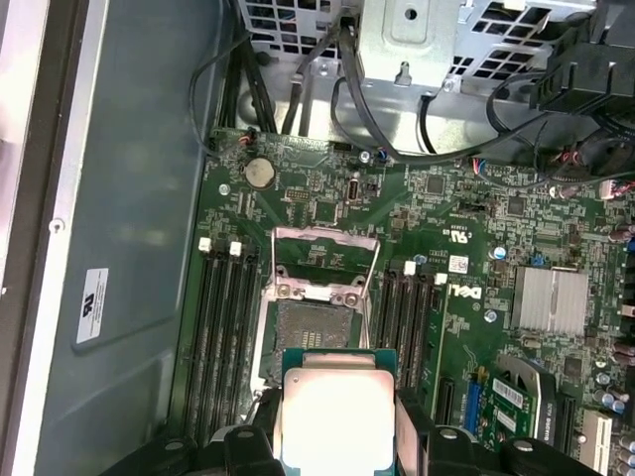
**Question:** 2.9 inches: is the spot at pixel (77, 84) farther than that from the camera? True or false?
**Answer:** true

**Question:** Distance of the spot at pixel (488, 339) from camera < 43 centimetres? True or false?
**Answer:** true

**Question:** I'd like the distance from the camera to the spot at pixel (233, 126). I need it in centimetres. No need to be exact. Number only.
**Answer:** 29

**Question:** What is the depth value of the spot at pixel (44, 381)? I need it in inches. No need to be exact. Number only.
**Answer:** 5

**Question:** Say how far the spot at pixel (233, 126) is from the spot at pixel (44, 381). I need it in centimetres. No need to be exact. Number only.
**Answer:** 21

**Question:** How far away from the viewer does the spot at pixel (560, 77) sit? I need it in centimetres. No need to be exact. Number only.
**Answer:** 21

